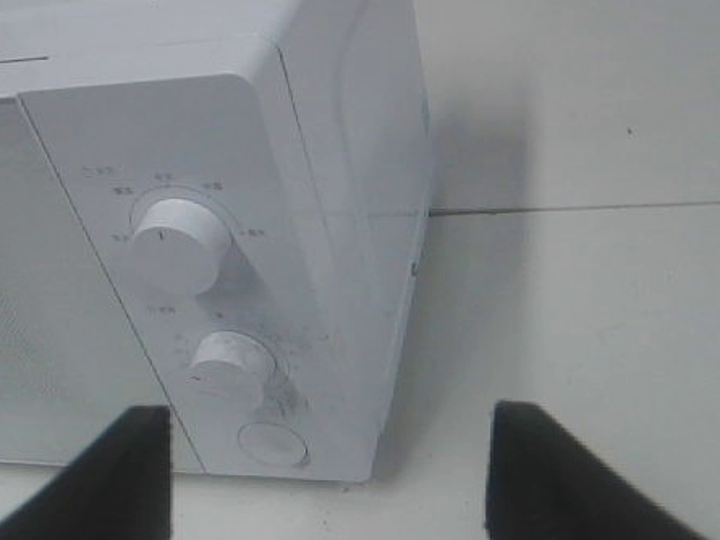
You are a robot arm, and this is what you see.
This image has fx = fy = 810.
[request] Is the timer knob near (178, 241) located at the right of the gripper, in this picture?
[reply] no
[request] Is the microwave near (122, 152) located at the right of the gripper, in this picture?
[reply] no
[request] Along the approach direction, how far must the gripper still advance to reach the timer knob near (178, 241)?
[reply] Roughly 7.3 in.
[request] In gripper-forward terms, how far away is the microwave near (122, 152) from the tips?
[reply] Looks like 7.7 in.
